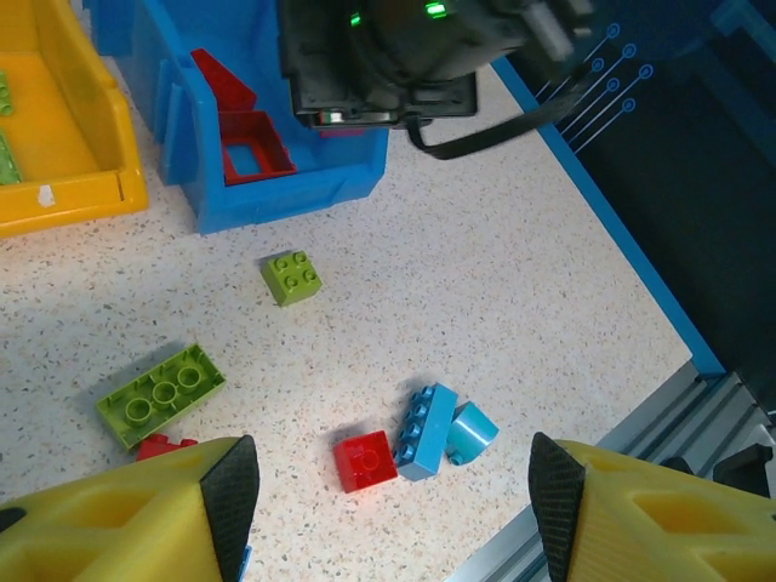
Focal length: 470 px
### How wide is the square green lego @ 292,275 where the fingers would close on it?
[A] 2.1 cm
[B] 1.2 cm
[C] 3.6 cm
C

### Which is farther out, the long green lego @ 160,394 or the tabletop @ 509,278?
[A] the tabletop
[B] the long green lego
A

